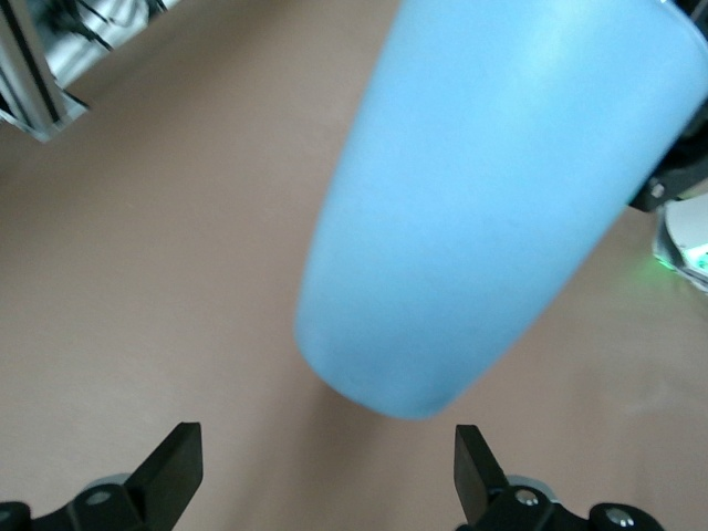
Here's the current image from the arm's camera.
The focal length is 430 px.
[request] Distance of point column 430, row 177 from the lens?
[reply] 0.176 m
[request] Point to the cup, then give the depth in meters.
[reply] column 486, row 199, 0.172 m
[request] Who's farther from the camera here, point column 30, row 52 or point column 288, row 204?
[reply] Point column 288, row 204
